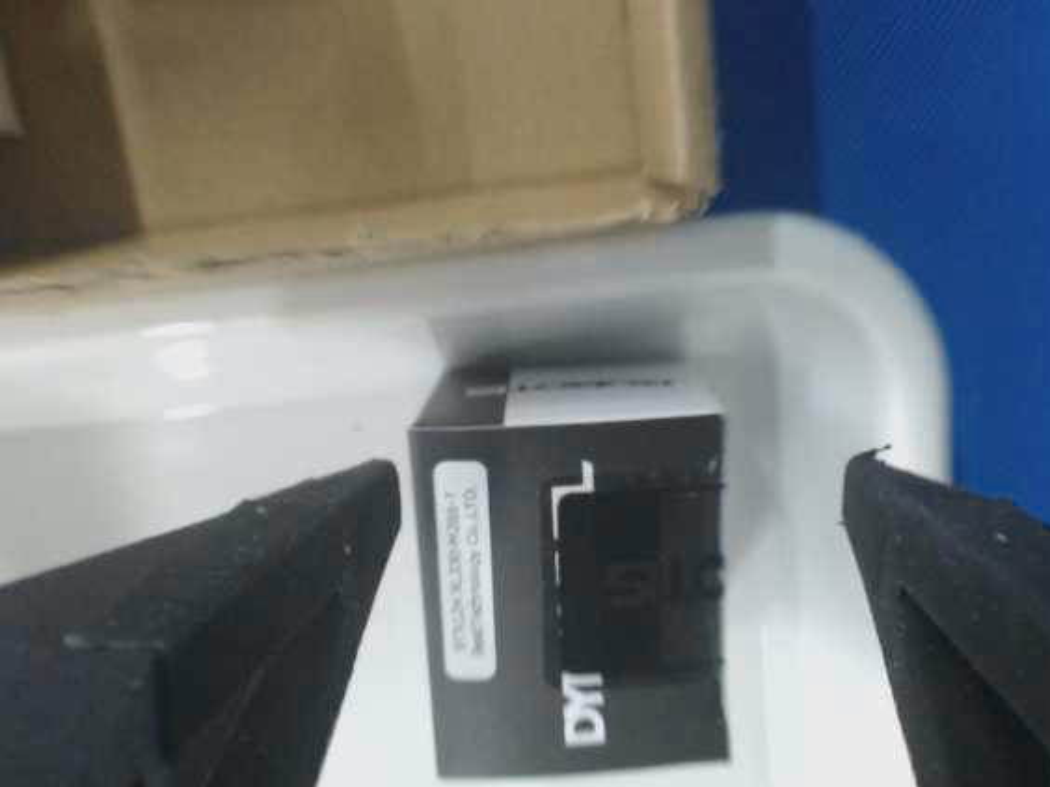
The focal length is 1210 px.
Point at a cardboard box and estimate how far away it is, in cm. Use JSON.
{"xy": [568, 482], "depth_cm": 17.7}
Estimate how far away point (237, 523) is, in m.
0.121
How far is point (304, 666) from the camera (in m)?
0.129
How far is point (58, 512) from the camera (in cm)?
23.4
